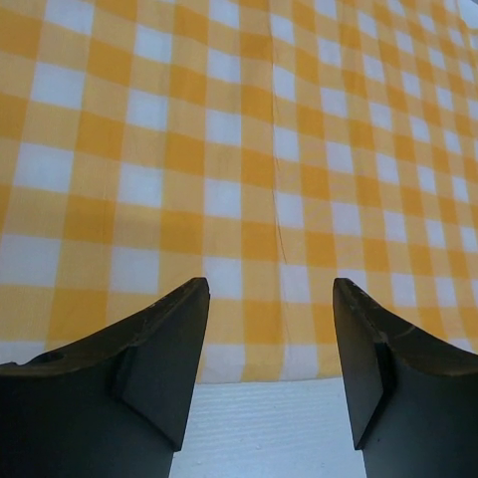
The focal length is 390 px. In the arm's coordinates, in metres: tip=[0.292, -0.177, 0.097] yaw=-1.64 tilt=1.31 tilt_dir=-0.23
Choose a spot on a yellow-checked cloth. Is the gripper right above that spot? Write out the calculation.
Yellow-checked cloth: pixel (272, 148)
Where the gripper would land: (205, 322)
Offset right in the image: about 0.037 m
Offset up in the image: about 0.126 m
Image right, in the arm's axes = (cos(yaw), sin(yaw)) = (cos(-1.64), sin(-1.64)) = (-0.069, -0.998)
Image up, in the arm's axes = (-sin(yaw), cos(yaw)) = (0.998, -0.069)
Move = offset right * image right + offset up * image up = 0.037 * (-0.069, -0.998) + 0.126 * (0.998, -0.069) = (0.123, -0.046) m
Goal = tip + move = (0.292, -0.177) + (0.123, -0.046) = (0.415, -0.223) m
Length of the move = sqrt(0.123^2 + (-0.046)^2) = 0.131 m
Lined up (within 0.02 m)? 0.131 >= 0.02, so no
